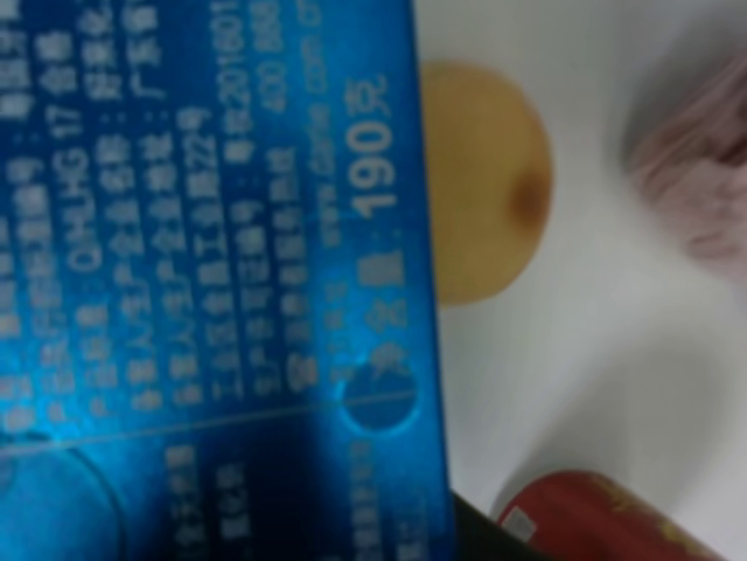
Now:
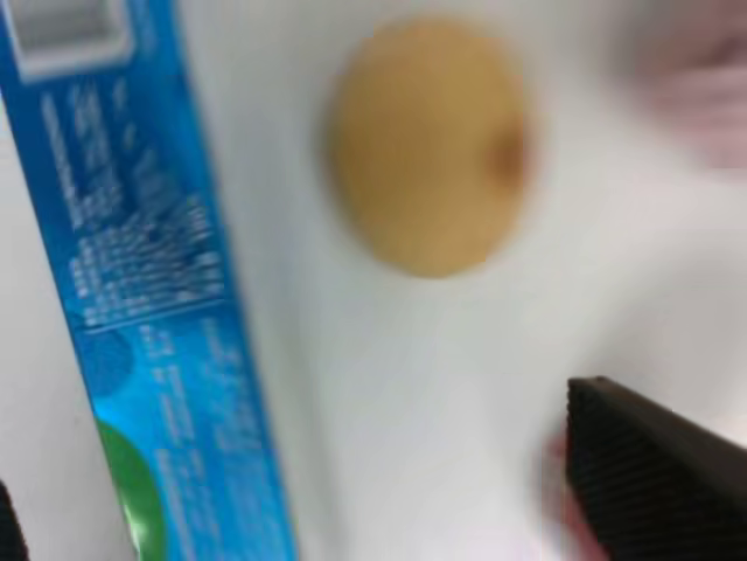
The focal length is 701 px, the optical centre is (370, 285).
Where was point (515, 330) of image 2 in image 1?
[598, 334]
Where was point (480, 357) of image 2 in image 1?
[551, 353]
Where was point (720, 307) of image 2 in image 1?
out of view
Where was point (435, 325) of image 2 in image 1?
[515, 305]
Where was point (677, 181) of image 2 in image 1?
out of view
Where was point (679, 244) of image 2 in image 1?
out of view
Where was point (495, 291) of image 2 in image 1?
[590, 286]
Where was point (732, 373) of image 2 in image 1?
out of view
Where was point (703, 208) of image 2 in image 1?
out of view
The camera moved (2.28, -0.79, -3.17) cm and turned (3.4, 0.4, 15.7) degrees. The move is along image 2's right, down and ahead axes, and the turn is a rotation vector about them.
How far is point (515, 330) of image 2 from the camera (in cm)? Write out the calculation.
In image 1: (598, 334)
Lens distortion: small
Without the rotation = (598, 334) rotated by (-3.4, -0.4, -15.7) degrees = (604, 312)
Disparity in x = 604 − 515 = 89 px
Pixels from centre = 604 − 370 = 234 px
Depth = (focal length × move right − pixels from centre × move ahead) / disparity = (701 × 2.28 − 234 × (-3.17)) / 89 = (1598.28 − (-741.78)) / 89 = 2340.06 / 89 = 26.3 cm
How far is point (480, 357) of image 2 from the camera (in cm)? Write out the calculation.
In image 1: (551, 353)
Lens distortion: small
Without the rotation = (551, 353) rotated by (-3.4, -0.4, -15.7) degrees = (564, 343)
Disparity in x = 564 − 480 = 84 px
Pixels from centre = 564 − 370 = 194 px
Depth = (focal length × move right − pixels from centre × move ahead) / disparity = (701 × 2.28 − 194 × (-3.17)) / 84 = (1598.28 − (-614.98)) / 84 = 2213.26 / 84 = 26.3 cm
